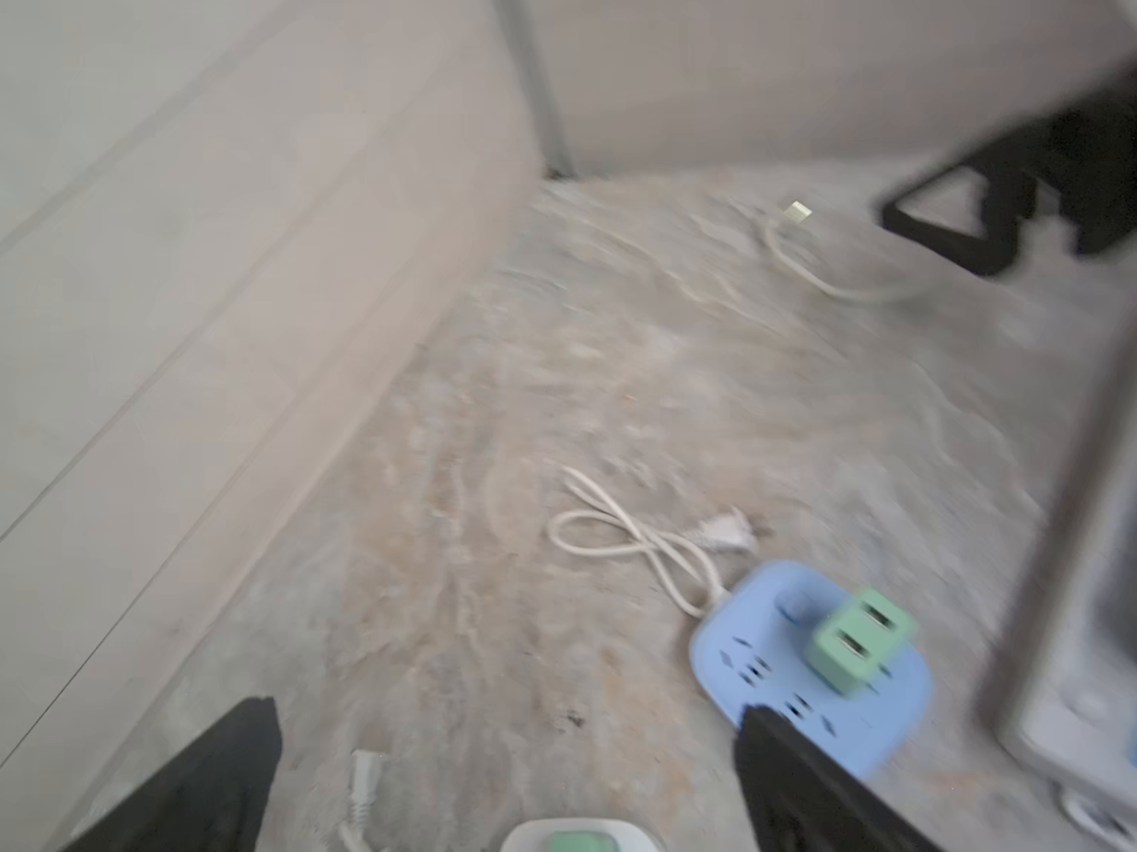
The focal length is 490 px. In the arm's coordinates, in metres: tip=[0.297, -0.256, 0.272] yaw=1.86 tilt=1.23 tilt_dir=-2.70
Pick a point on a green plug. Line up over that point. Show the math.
Green plug: pixel (865, 630)
Going straight down, the gripper lands at: (687, 842)
Offset right in the image ≈ 0.121 m
Offset up in the image ≈ 0.079 m
Image right, in the arm's axes = (cos(yaw), sin(yaw)) = (cos(1.86), sin(1.86)) = (-0.285, 0.958)
Image up, in the arm's axes = (-sin(yaw), cos(yaw)) = (-0.958, -0.285)
Move = offset right × image right + offset up × image up = 0.121 × (-0.285, 0.958) + 0.079 × (-0.958, -0.285) = (-0.110, 0.093) m
Target = tip + move = (0.297, -0.256) + (-0.110, 0.093) = (0.187, -0.163) m
Length of the move = √((-0.110)² + 0.093²) = 0.144 m
Already lined up (within 0.02 m)? 0.144 ≥ 0.02, so no
